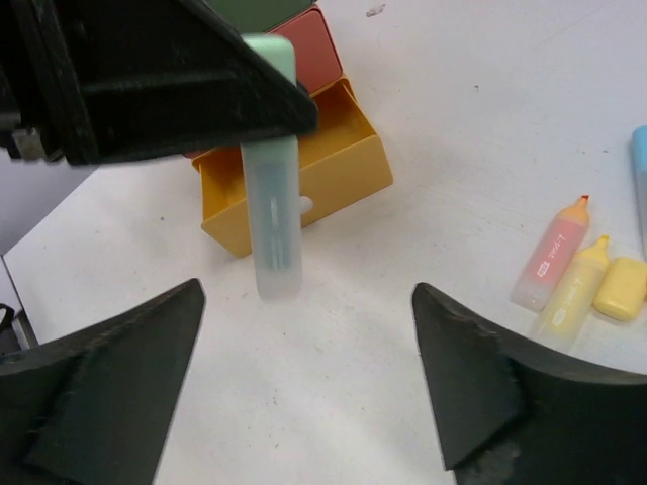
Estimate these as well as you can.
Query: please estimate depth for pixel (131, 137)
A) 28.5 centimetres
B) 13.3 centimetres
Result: B)
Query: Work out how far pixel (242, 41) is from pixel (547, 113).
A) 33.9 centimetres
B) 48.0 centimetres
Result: A)
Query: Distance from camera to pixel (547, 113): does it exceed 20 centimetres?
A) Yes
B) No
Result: A)
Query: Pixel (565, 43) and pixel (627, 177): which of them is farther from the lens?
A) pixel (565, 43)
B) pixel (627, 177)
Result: A)
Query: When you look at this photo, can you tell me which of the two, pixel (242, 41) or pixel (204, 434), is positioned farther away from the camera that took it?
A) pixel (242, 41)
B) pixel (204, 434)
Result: B)
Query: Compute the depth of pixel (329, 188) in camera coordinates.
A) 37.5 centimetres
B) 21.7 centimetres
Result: A)
